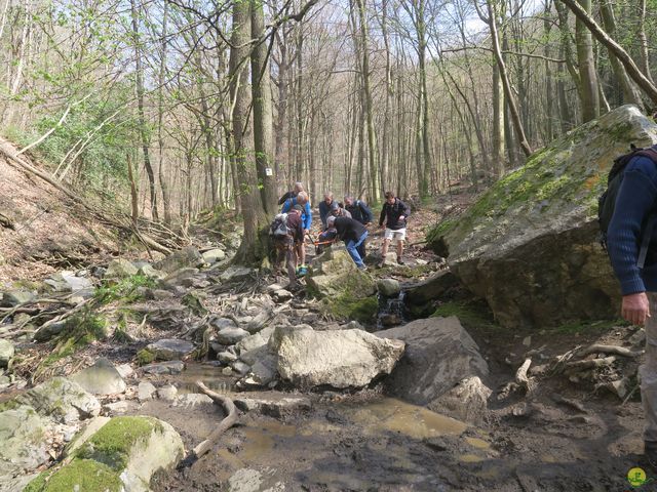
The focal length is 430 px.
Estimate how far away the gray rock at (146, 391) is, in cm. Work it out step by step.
Edges: (145, 380), (145, 401)
True span ≈ 24.8 cm
Apparent span = 401 - 380 = 21 px
Depth = focal length · true span / apparent span = 430 · 24.8 / 21 = 507.8 cm
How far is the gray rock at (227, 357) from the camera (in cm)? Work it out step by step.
Edges: (216, 356), (237, 359)
True span ≈ 30.1 cm
Apparent span = √((237 - 216)² + (359 - 356)²) = 21 px
Depth = focal length · true span / apparent span = 430 · 30.1 / 21 = 616.3 cm
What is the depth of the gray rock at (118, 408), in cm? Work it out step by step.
Edges: (105, 412), (137, 404)
True span ≈ 36.3 cm
Apparent span = √((137 - 105)² + (412 - 404)²) = 33 px
Depth = focal length · true span / apparent span = 430 · 36.3 / 33 = 473.0 cm
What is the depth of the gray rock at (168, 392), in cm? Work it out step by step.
Edges: (157, 392), (177, 392)
True span ≈ 24.8 cm
Apparent span = 177 - 157 = 20 px
Depth = focal length · true span / apparent span = 430 · 24.8 / 20 = 533.2 cm
